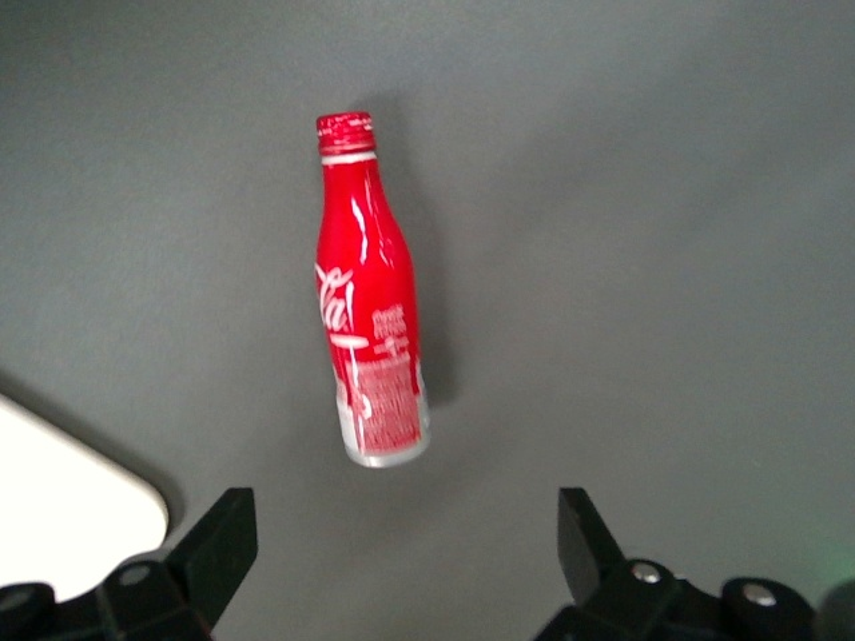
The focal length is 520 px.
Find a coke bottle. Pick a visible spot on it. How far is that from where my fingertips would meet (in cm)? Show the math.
Where the fingertips would meet: at (401, 498), depth ≈ 15.5 cm
Coke bottle: at (370, 339), depth ≈ 25.1 cm
Forward = object depth − fingertip depth = 25.1 − 15.5 = 9.6 cm
Right of the fingertips ≈ -2.1 cm
Down from the fingertips ≈ -4.4 cm
Distance = √(forward² + right² + down²) = √(9.6² + (-2.1)² + (-4.4)²) = 10.8 cm
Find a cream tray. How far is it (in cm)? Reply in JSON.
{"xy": [67, 478], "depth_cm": 32.3}
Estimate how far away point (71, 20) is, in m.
0.249
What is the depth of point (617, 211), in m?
0.301
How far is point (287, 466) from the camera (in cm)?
33.8
